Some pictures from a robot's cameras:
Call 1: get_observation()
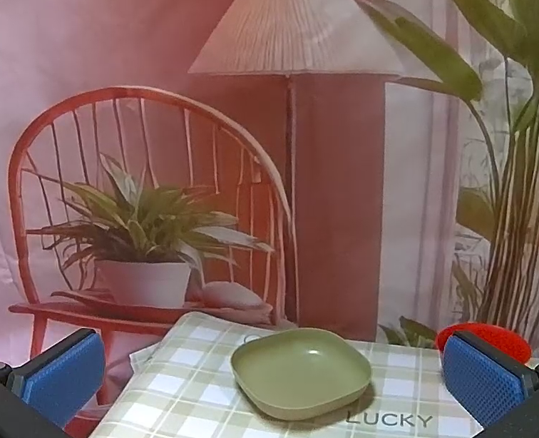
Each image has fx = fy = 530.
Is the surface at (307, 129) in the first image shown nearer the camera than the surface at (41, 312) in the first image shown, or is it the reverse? The surface at (307, 129) in the first image shown is in front.
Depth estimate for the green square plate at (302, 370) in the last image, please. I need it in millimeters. About 571 millimeters.
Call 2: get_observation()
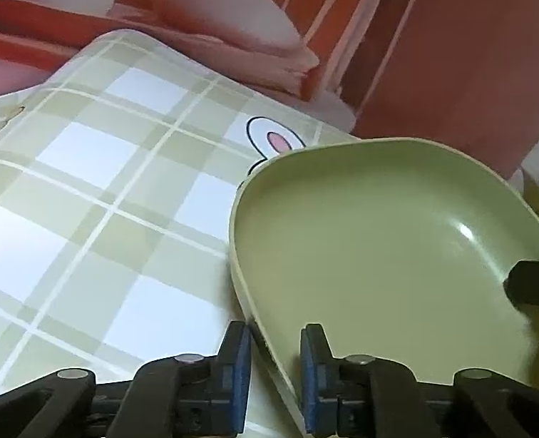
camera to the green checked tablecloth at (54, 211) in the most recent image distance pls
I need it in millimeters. 175 millimeters.
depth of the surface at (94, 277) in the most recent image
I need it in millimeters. Depth: 162 millimeters.
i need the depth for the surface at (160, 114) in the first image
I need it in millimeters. Somewhere near 600 millimeters.
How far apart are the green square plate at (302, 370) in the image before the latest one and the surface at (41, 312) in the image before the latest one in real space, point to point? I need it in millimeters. Just about 421 millimeters.
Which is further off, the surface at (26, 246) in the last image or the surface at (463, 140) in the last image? The surface at (463, 140) in the last image is deeper.
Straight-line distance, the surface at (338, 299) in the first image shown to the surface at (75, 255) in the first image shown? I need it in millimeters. I get 361 millimeters.
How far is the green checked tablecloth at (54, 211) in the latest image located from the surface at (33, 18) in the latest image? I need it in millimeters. Somewhere around 155 millimeters.
